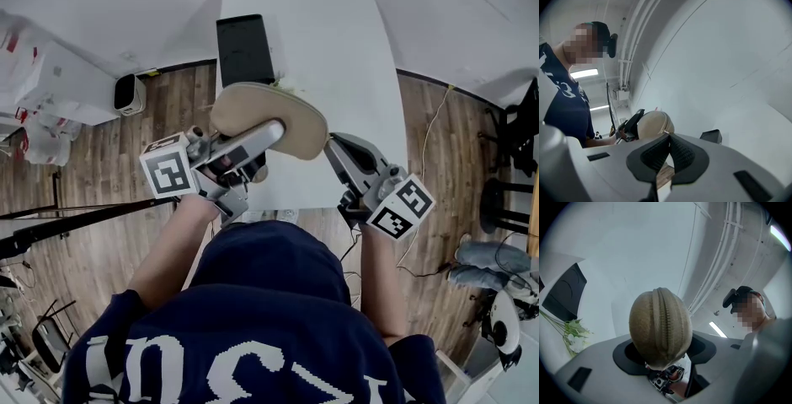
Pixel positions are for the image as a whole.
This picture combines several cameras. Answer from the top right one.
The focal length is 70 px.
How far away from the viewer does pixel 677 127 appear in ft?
3.95

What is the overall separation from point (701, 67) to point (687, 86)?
0.988ft

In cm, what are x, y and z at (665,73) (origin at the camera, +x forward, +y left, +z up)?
(115.4, 0.3, 48.7)

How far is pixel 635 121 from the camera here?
0.568 feet

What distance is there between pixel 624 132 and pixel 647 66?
1750 millimetres

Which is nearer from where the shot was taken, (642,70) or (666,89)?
(666,89)

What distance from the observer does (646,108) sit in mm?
2145

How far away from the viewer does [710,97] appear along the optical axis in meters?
0.68

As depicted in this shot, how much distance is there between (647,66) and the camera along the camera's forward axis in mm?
1619

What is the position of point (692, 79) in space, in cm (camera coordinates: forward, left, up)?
(80.3, -33.6, 27.0)

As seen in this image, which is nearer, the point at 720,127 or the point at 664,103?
the point at 720,127

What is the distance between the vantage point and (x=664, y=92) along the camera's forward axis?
1271 mm

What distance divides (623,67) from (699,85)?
2.03 m

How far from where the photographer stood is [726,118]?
0.56 meters

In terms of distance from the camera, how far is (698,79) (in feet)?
2.40

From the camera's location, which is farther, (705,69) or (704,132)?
(705,69)

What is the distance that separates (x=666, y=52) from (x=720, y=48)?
0.84 m
